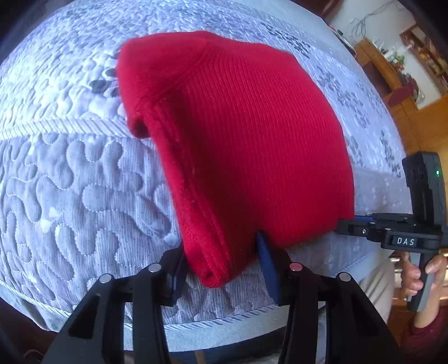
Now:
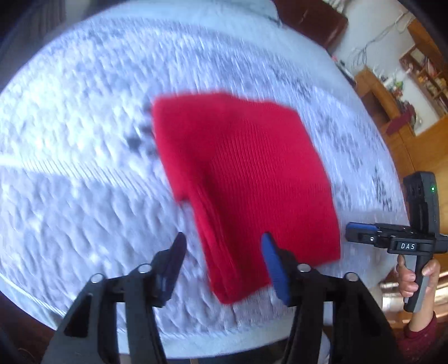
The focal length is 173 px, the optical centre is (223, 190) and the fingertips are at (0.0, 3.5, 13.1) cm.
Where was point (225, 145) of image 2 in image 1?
[204, 71]
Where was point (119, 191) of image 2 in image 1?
[74, 138]
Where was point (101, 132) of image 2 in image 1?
[66, 86]
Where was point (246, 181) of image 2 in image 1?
[235, 111]
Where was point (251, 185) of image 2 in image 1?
[242, 116]
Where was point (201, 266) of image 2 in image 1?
[175, 229]
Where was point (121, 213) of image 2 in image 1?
[75, 163]
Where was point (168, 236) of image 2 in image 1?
[130, 187]
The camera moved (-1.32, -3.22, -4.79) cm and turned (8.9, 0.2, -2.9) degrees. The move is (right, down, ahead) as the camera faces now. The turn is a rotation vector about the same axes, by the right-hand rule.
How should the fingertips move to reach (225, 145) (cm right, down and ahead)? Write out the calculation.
Same point in image 1: (204, 71)
Lens distortion: too large to triangulate
Depth by eye ≈ 19.5 cm
Right of the camera ≈ 0.2 cm
Down from the camera ≈ -5.3 cm
Offset = (right, down, depth) - fingertips = (0.2, -5.3, 19.5) - (0.0, 3.5, 13.1) = (0.2, -8.8, 6.4) cm
Would the fingertips close on that exact spot? no
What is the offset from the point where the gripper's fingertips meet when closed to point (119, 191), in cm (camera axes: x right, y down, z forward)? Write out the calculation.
Same point in image 1: (74, 138)
Lens distortion: too large to triangulate
Depth by eye ≈ 14.6 cm
Right of the camera ≈ -10.2 cm
Down from the camera ≈ 0.1 cm
Offset = (right, down, depth) - fingertips = (-10.2, 0.1, 14.6) - (0.0, 3.5, 13.1) = (-10.2, -3.4, 1.5) cm
Would the fingertips close on that exact spot? no
